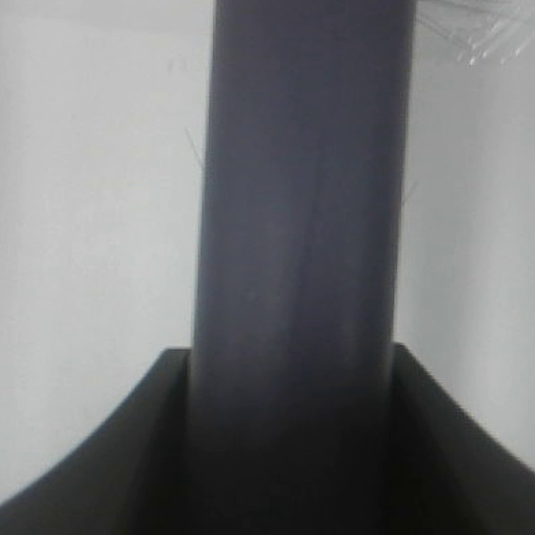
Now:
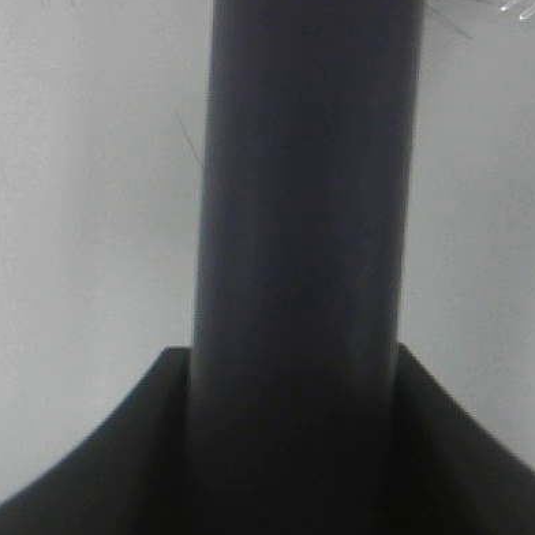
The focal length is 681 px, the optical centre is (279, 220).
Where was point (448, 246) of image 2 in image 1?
[445, 222]
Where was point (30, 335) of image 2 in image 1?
[159, 283]
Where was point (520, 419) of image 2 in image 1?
[520, 361]
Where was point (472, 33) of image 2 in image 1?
[448, 72]
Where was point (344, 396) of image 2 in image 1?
moved
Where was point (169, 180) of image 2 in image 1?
hidden
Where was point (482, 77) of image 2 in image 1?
[458, 101]
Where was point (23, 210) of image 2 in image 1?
[156, 200]
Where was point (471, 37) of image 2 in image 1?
[447, 74]
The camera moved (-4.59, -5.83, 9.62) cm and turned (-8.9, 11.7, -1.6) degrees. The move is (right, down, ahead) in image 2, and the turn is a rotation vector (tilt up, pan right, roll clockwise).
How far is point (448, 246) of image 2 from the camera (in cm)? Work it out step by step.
In image 1: (445, 222)
Lens distortion: small
With the camera's turn undone = (445, 222) rotated by (8.9, -11.7, 1.6) degrees = (305, 119)
Shift in x = 305 - 448 = -143 px
Pixels from centre = 305 - 279 = 26 px
Depth = (focal length * move right - pixels from centre * move ahead) / shift = (681 * (-4.59) - 26 * 9.62) / (-143) = (-3125.79 - 250.12) / (-143) = -3375.91 / (-143) = 23.6 cm
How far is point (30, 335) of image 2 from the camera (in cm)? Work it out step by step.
In image 1: (159, 283)
Lens distortion: small
With the camera's turn undone = (159, 283) rotated by (8.9, -11.7, 1.6) degrees = (8, 172)
Shift in y = 172 - 335 = -163 px
Pixels from centre = 172 - 220 = -48 px
Depth = (focal length * move down - pixels from centre * move ahead) / shift = (681 * (-5.83) - (-48) * 9.62) / (-163) = (-3970.23 - (-461.76)) / (-163) = -3508.47 / (-163) = 21.5 cm
